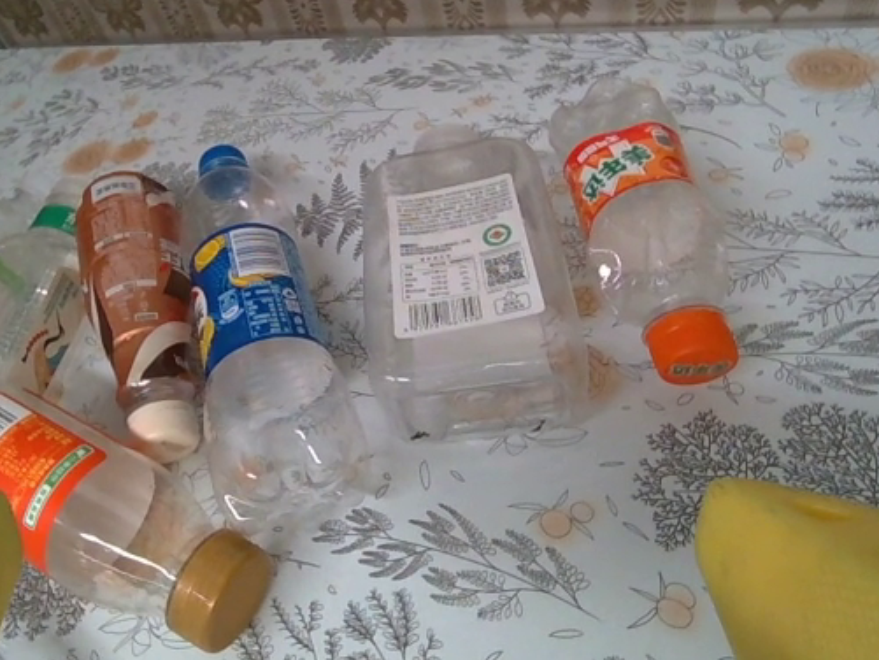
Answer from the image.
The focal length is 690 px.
Operator: Would the gold cap located at x=218, y=592 mostly fit inside a crop of the image's left half?
Robot: Yes.
Operator: If you stuck a marker halfway between the orange cap located at x=692, y=344 and the gold cap located at x=218, y=592, which side of the marker would the orange cap located at x=692, y=344 be on, left or right?
Robot: Right.
Operator: Reading the image from its right edge, does the blue-labelled bottle located at x=248, y=344 come later than the orange cap located at x=692, y=344?
Robot: Yes.
